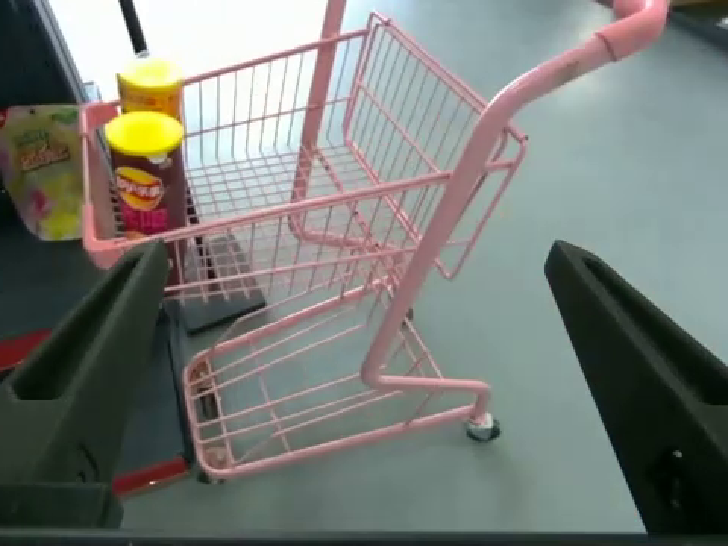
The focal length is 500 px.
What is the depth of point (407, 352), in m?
1.275
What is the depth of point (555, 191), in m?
1.680
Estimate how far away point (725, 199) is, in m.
1.672
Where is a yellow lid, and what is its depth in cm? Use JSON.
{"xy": [144, 134], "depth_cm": 45.1}
